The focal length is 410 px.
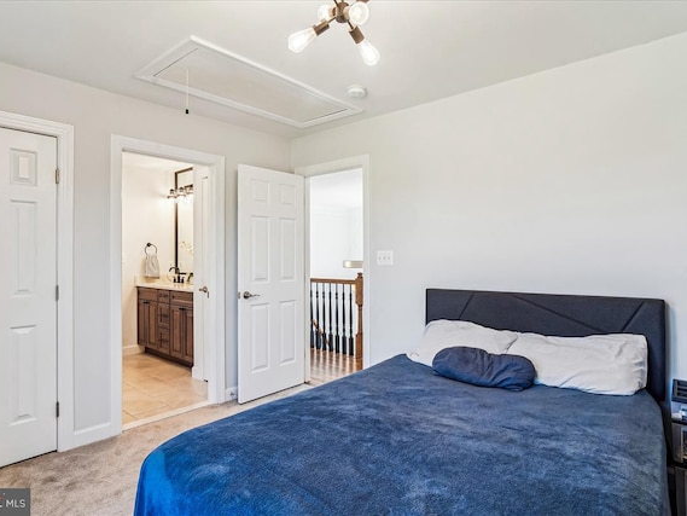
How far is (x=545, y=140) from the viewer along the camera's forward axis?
2679 mm

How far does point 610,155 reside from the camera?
2.45 m

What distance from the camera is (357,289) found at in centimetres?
514

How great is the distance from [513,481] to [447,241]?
6.80 ft

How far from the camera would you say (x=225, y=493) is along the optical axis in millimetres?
1163

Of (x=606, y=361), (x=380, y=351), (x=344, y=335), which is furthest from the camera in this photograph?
(x=344, y=335)

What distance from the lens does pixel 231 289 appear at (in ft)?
11.9

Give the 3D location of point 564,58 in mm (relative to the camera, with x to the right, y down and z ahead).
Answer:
(1316, -1188, 2494)

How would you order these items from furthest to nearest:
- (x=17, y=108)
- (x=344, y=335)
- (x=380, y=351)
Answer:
(x=344, y=335), (x=380, y=351), (x=17, y=108)

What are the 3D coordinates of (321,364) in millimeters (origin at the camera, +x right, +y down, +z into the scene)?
(-264, 1277, 4944)

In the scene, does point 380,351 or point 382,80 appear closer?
point 382,80

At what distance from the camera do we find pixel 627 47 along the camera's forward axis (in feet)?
7.80

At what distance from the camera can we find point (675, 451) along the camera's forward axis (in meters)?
1.93

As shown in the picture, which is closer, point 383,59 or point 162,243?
point 383,59

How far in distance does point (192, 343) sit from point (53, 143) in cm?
255

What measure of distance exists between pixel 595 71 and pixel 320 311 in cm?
425

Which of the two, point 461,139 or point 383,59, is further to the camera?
point 461,139

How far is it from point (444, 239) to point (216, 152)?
80.9 inches

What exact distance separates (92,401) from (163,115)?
217 centimetres

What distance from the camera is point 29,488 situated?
2.20 m

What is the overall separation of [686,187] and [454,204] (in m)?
1.31

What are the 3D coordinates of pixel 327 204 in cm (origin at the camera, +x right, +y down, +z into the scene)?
(-37, -122, 944)

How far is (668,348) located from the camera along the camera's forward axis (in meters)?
2.29
